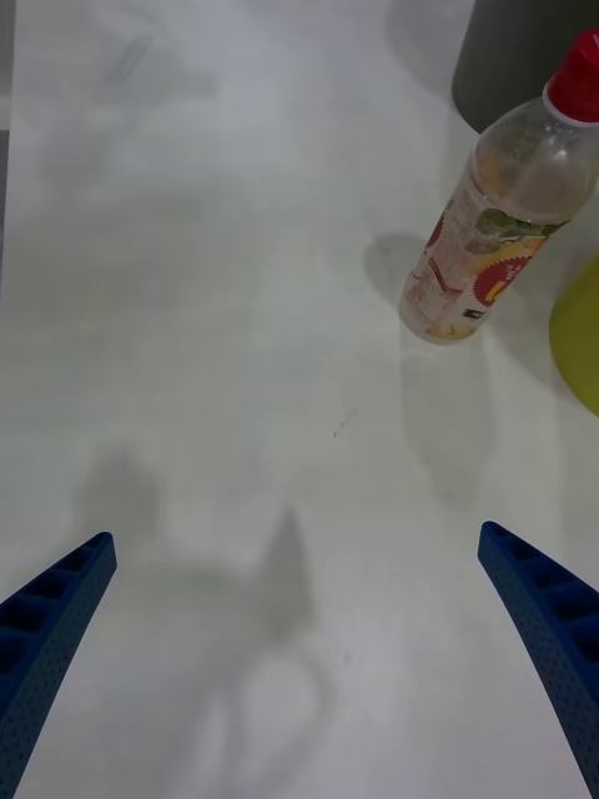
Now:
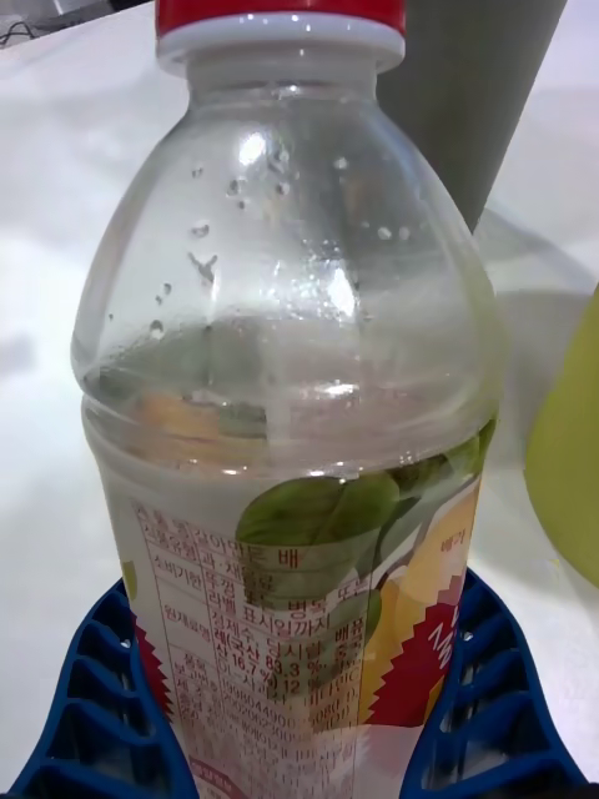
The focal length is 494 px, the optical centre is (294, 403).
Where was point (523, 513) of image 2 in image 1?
[539, 331]
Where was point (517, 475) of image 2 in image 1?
[545, 308]
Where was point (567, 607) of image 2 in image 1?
[543, 393]
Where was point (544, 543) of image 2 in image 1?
[545, 353]
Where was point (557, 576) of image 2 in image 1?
[544, 374]
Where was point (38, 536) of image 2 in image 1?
[193, 210]
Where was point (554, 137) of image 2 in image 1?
out of view
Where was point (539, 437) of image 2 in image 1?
[577, 278]
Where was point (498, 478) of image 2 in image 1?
[531, 305]
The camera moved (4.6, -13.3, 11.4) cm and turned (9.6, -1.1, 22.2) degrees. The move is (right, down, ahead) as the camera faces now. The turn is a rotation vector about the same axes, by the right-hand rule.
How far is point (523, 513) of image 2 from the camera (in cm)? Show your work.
Match in image 1: (539, 331)
Lens distortion: small
Corrected for the turn = (539, 331) rotated by (-9.6, 1.1, -22.2) degrees = (515, 325)
Disparity in y = 325 − 513 = -188 px
Pixels from centre = 325 − 403 = -78 px
Depth = (focal length × move down − pixels from centre × move ahead) ÷ disparity = (494 × (-13.3) − (-78) × 11.4) ÷ (-188) = (-6570.2 − (-889.2)) ÷ (-188) = -5681 ÷ (-188) = 30.2 cm
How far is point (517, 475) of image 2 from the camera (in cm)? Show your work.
Match in image 1: (545, 308)
Lens distortion: small
Corrected for the turn = (545, 308) rotated by (-9.6, 1.1, -22.2) degrees = (510, 303)
Disparity in y = 303 − 475 = -172 px
Pixels from centre = 303 − 403 = -100 px
Depth = (focal length × move down − pixels from centre × move ahead) ÷ disparity = (494 × (-13.3) − (-100) × 11.4) ÷ (-172) = (-6570.2 − (-1140)) ÷ (-172) = -5430.2 ÷ (-172) = 31.6 cm
